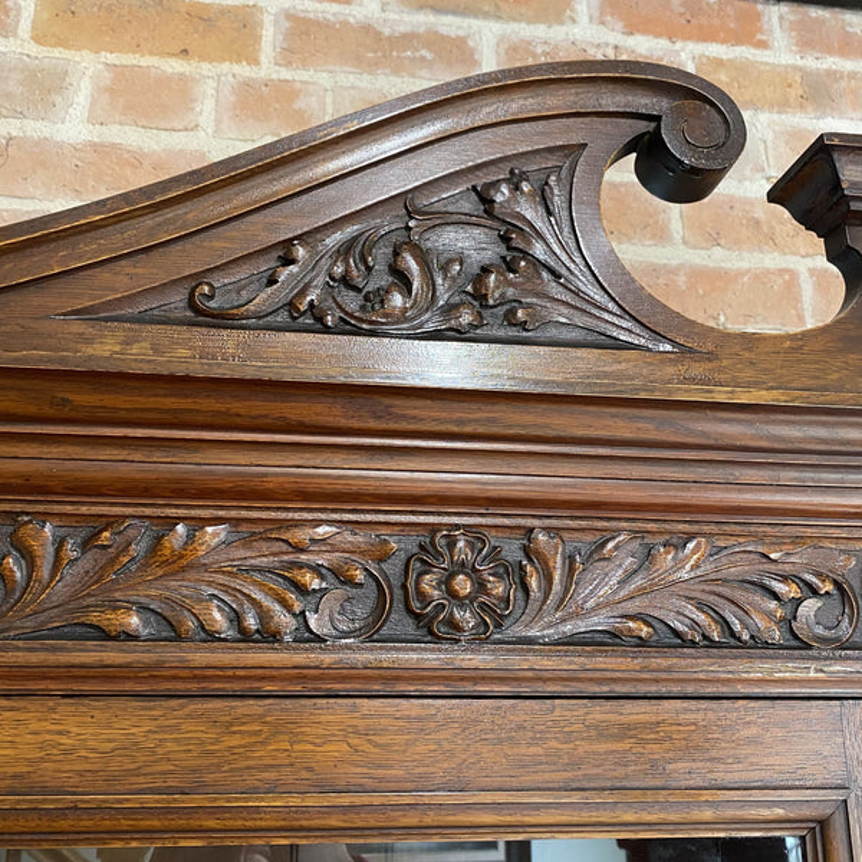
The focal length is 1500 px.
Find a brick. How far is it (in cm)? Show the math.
Position in the image: (372, 49)
Edges: (277, 39), (479, 59)
Size in the image = √((479 - 277)² + (59 - 39)²) = 203 px
Real size ≈ 21.3 cm
Distance from the camera = focal length · real size / size in the image = 1500 · 21.3 / 203 = 157.4 cm
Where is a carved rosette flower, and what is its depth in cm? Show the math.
Position in the image: (460, 585)
Edges: (433, 535), (486, 637)
Size in the image = √((486 - 433)² + (637 - 535)²) = 115 px
Real size ≈ 8.3 cm
Distance from the camera = focal length · real size / size in the image = 1500 · 8.3 / 115 = 108.3 cm
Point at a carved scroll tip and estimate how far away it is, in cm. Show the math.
Position in the image: (691, 148)
Edges: (651, 191), (733, 102)
Size in the image = √((733 - 651)² + (191 - 102)²) = 121 px
Real size ≈ 9.0 cm
Distance from the camera = focal length · real size / size in the image = 1500 · 9.0 / 121 = 111.6 cm
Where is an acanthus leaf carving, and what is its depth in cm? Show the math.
Position in the image: (443, 276)
Edges: (193, 289), (585, 263)
Size in the image = √((585 - 193)² + (289 - 263)²) = 393 px
Real size ≈ 28.7 cm
Distance from the camera = focal length · real size / size in the image = 1500 · 28.7 / 393 = 109.5 cm
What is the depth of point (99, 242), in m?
1.039
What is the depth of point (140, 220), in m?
1.045
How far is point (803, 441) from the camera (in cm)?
109.2
